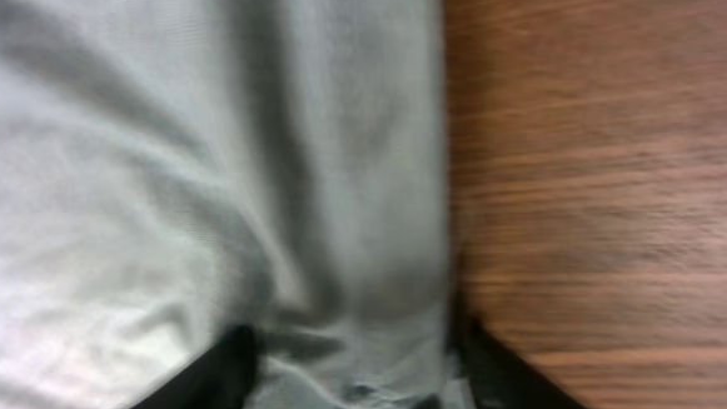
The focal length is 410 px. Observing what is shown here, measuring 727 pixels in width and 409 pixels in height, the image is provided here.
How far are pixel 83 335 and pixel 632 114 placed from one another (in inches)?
5.74

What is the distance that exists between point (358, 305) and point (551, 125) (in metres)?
0.053

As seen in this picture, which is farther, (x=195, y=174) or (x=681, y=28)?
(x=195, y=174)

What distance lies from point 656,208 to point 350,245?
58mm

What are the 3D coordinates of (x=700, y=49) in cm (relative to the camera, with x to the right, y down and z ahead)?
(5.2, -2.4, 6.2)

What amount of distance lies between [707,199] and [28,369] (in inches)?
7.50

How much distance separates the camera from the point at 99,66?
0.075 meters

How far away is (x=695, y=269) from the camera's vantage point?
78 mm

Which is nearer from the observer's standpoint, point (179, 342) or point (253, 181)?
point (253, 181)

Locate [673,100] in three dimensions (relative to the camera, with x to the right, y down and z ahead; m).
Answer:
(0.051, -0.017, 0.066)

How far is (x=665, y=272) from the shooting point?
79 mm

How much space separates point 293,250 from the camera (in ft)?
0.285

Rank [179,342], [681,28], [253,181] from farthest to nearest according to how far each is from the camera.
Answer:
[179,342], [253,181], [681,28]

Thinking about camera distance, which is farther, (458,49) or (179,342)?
(179,342)

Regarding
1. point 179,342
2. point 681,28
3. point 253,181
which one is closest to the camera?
point 681,28

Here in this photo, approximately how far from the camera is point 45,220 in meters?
0.096

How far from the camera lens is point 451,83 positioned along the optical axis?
6.9 centimetres

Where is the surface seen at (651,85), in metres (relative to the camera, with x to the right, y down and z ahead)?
(0.047, -0.019, 0.065)

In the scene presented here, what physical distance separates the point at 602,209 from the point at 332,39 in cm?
5.8

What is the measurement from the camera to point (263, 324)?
97 millimetres

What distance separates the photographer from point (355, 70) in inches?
2.68

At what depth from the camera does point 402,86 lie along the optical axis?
0.225 ft
